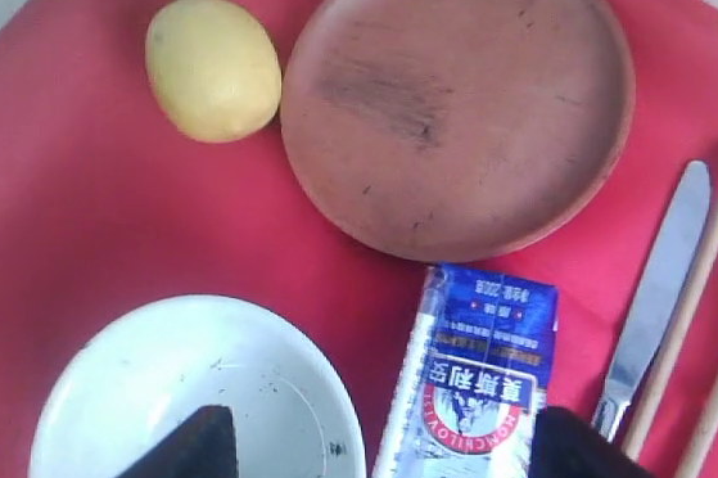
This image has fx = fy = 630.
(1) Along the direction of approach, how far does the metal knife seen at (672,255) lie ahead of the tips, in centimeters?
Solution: Approx. 14 cm.
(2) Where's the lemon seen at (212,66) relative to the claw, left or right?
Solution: left
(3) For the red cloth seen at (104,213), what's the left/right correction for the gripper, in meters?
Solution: 0.13 m to the left.
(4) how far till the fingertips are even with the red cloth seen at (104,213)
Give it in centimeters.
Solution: Something like 20 cm.
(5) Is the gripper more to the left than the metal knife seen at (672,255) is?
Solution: Yes.
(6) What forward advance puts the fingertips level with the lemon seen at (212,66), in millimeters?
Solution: 174 mm more.
